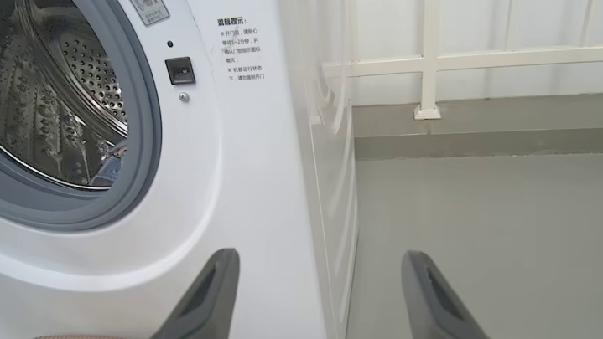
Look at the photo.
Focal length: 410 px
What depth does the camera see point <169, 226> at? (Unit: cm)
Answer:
42.7 cm.
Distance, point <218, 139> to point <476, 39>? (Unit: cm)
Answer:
89.8 cm.
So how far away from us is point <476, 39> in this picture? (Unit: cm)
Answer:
103.8 cm.
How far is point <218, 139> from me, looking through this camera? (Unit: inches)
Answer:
14.2 in.
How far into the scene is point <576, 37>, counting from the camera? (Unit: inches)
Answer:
39.6 in.
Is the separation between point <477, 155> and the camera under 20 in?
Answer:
No.
